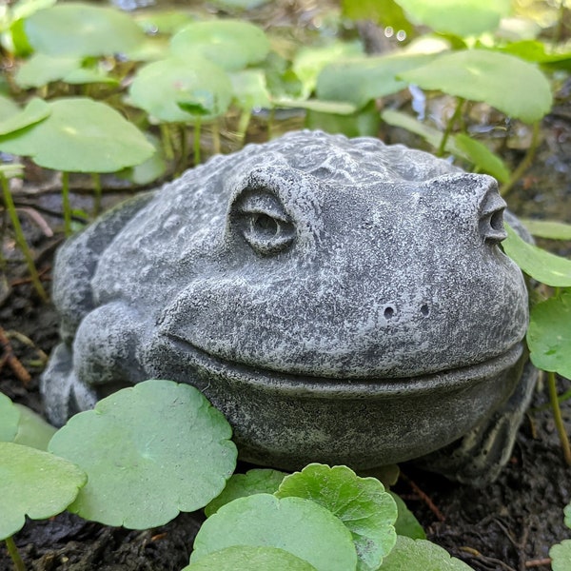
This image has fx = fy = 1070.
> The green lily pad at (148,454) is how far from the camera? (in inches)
13.0 in
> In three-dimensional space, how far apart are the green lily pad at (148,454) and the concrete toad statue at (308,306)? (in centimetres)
7.1 cm
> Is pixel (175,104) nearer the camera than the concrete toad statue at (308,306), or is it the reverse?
the concrete toad statue at (308,306)
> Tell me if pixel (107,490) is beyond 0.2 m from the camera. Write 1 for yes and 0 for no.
1
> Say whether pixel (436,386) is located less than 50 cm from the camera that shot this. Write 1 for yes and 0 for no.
1
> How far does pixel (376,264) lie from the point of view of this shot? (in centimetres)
30.8 cm
